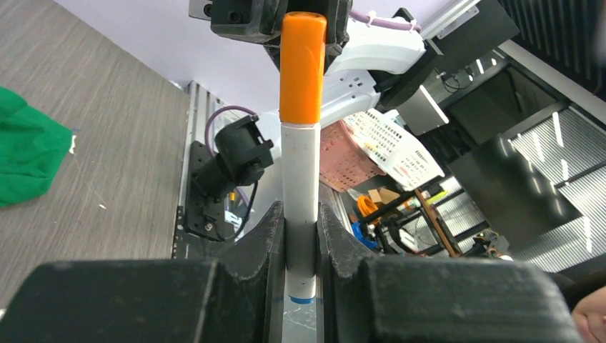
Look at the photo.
- depth of the point at (22,92) (millimetres): 368
- measured distance the point at (106,51) to the point at (264,282) (millimetres): 622
- 3D dist the point at (301,155) to the point at (75,41) (millimetres): 565
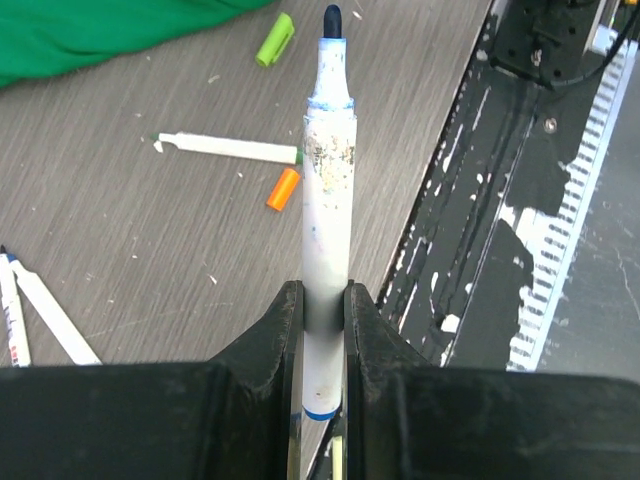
- depth of the point at (354,239) (millimetres): 321
- measured distance the point at (486,78) to the point at (145,240) (millimetres): 290
- 3D dist the point at (354,239) to the point at (590,121) (millimetres): 217
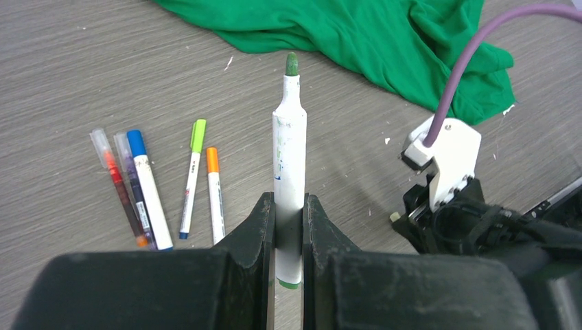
- depth of the point at (101,249) (millimetres): 315
- measured distance the point at (445,185) to the point at (126,314) (millimetres): 277
- 3D dist the point at (224,119) to the point at (101,249) (millimetres): 200
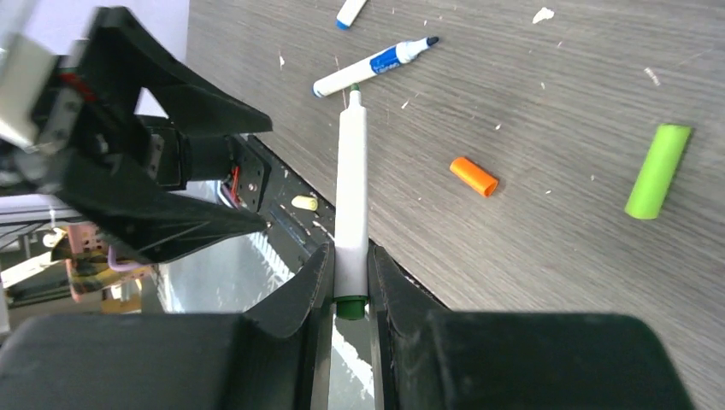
- depth of the point at (50,181) (millimetres): 167
- measured distance the point at (310,243) to the point at (705,251) (millimetres): 306
- 3D dist the point at (695,68) to the point at (297,89) (millimetres): 313
